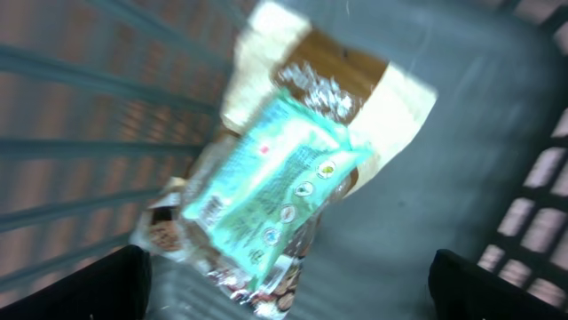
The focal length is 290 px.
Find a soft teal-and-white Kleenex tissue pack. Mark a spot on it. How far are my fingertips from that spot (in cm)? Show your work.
Where the fingertips would meet: at (281, 262), depth: about 9.5 cm
Soft teal-and-white Kleenex tissue pack: at (295, 156), depth: about 18.6 cm
Forward = object depth - fingertip depth = 18.6 - 9.5 = 9.1 cm
Right of the fingertips: about 0.8 cm
Down from the fingertips: about -3.7 cm
Total distance = sqrt(forward^2 + right^2 + down^2) = sqrt(9.1^2 + 0.8^2 + (-3.7)^2) = 9.9 cm
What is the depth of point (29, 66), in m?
0.112
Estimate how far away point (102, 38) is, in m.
0.134
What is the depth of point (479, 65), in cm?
20.8
